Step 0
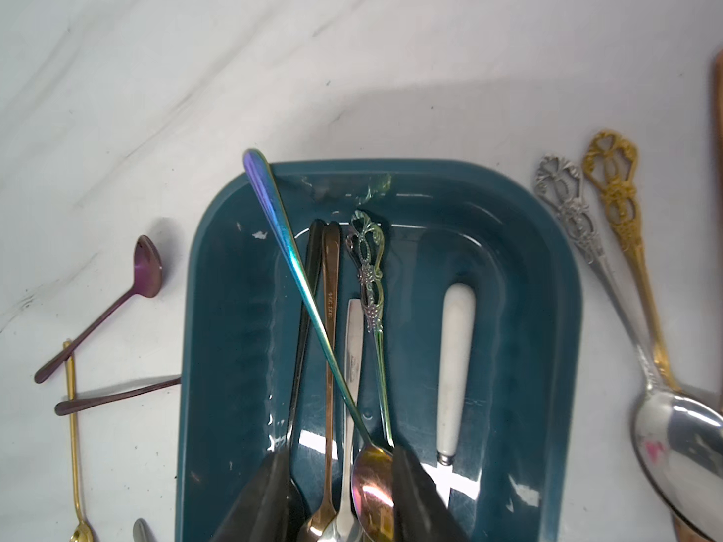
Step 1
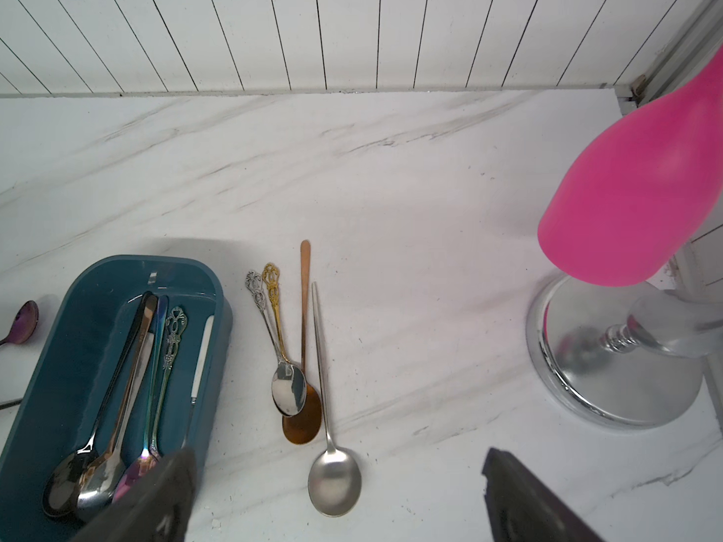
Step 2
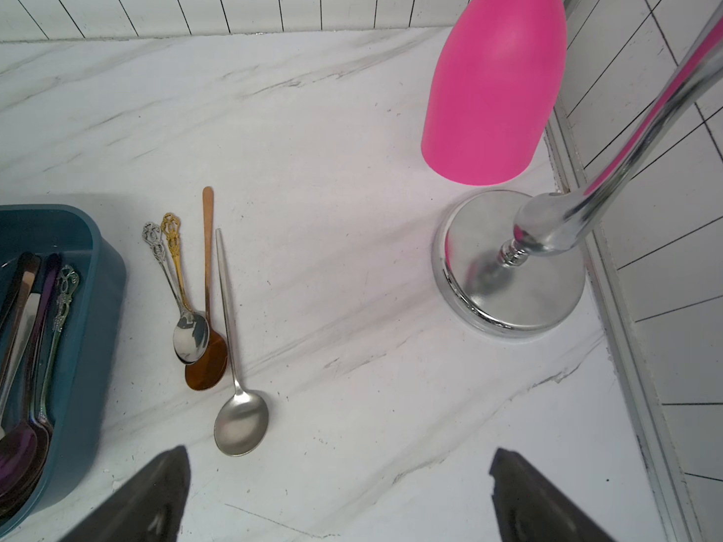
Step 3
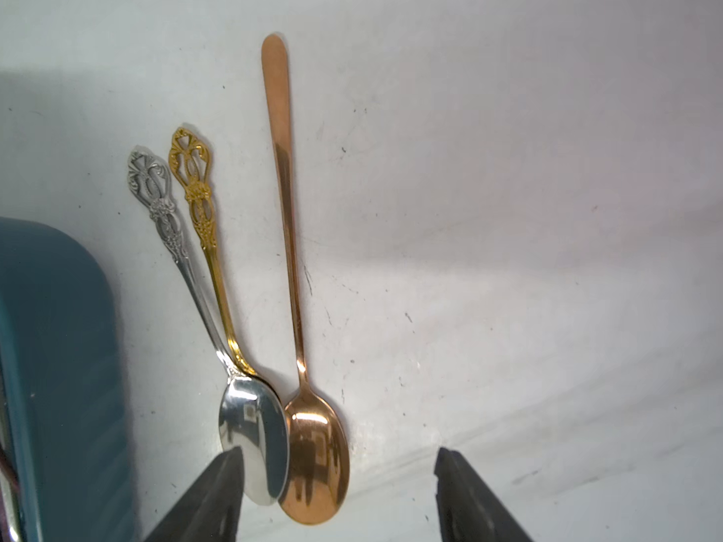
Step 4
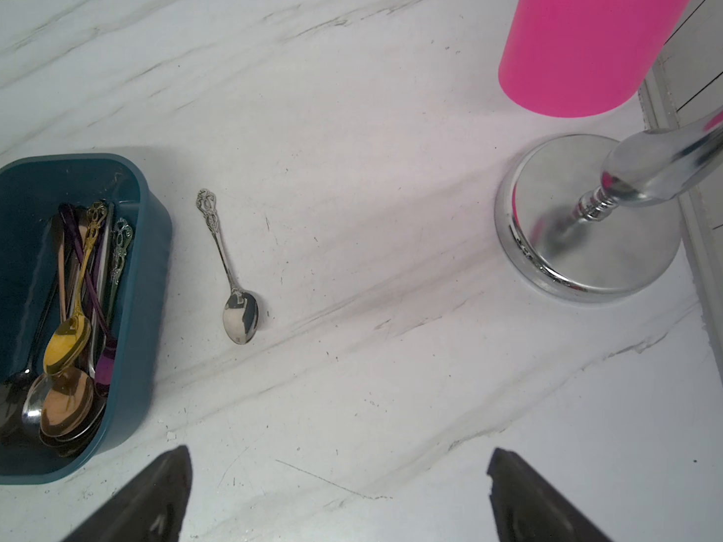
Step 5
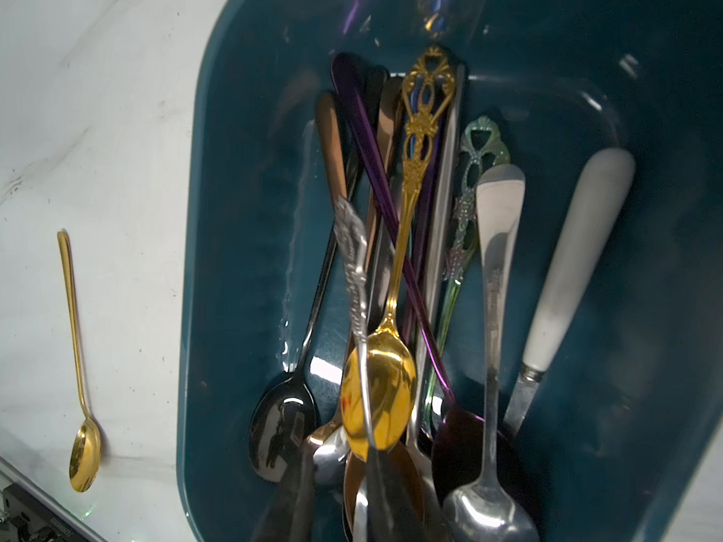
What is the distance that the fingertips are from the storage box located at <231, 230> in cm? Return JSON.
{"answer_cm": 9.8}
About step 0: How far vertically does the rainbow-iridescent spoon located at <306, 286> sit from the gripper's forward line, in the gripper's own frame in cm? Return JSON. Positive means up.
{"up_cm": 1.5}
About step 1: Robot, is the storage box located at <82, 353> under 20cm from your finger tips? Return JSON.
{"answer": false}
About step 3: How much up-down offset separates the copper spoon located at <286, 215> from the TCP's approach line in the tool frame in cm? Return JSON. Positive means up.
{"up_cm": 4.3}
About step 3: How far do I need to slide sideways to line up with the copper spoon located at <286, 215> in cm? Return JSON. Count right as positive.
{"right_cm": -2.6}
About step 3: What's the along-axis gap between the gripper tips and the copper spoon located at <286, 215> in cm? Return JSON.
{"answer_cm": 9.1}
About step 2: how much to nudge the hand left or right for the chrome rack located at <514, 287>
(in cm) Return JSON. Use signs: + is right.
{"right_cm": 17.0}
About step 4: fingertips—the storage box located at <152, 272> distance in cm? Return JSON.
{"answer_cm": 26.3}
